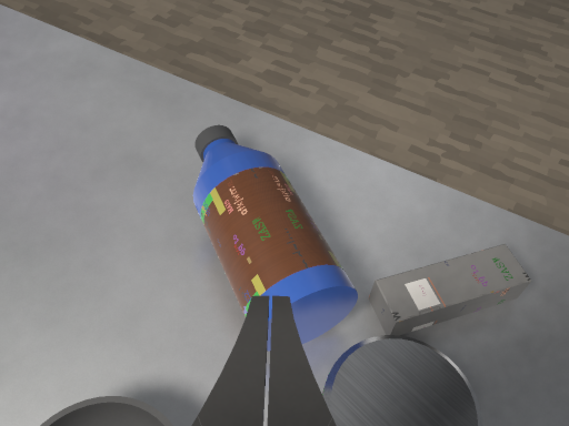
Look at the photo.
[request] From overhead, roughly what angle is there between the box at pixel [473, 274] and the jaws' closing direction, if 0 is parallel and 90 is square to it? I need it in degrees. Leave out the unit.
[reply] 19
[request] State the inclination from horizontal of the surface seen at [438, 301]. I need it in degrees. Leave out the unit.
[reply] 2
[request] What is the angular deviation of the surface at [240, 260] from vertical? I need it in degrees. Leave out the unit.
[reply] 38
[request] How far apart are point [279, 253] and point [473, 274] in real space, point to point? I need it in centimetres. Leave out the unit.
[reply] 13
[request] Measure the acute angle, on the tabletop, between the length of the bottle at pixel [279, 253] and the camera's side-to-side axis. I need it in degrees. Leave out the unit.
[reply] 65
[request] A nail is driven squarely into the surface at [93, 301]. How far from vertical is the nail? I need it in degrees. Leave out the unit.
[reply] 0
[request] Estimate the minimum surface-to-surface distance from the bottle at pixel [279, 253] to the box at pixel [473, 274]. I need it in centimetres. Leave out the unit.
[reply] 2
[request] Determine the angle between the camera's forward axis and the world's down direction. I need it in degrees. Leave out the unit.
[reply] 38
